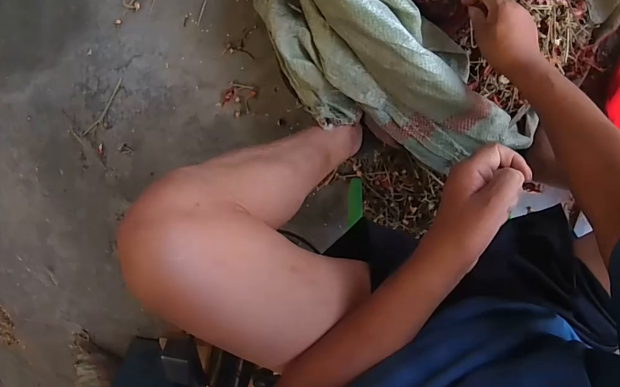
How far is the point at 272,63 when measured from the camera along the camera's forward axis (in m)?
0.669

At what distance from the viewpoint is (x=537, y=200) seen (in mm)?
769

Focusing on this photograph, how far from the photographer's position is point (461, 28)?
1.653ft

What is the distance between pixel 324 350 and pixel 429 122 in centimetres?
34.2

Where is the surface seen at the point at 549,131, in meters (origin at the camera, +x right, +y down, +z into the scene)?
(0.268, -0.069, 0.364)

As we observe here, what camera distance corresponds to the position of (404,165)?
0.719m

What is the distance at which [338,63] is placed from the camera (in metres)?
0.488

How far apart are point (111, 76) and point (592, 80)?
3.299 feet

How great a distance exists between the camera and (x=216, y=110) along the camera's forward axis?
0.713 metres

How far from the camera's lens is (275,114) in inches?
28.11

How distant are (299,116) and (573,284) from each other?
55.0cm

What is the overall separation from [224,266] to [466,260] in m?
0.205

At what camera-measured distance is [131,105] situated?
72.2 centimetres

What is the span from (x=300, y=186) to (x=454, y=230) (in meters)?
0.223

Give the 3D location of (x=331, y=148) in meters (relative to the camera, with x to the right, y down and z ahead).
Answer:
(0.031, -0.065, 0.553)

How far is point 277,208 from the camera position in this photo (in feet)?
1.417

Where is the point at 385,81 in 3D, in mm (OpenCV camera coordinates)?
(97, -148, 478)

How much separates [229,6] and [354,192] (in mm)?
432
